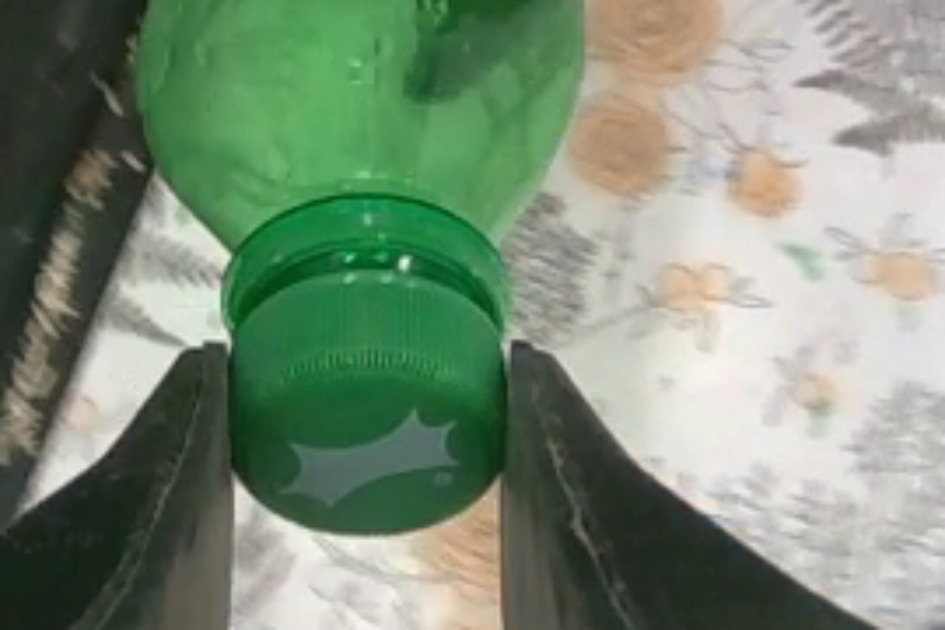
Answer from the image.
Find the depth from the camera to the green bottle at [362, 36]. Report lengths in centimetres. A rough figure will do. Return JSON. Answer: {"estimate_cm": 16}
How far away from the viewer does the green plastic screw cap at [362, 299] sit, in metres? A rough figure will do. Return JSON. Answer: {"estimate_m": 0.14}
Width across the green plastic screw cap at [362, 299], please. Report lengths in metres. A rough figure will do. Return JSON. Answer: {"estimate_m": 0.03}
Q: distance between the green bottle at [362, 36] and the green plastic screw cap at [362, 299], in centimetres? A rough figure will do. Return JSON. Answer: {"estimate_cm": 4}
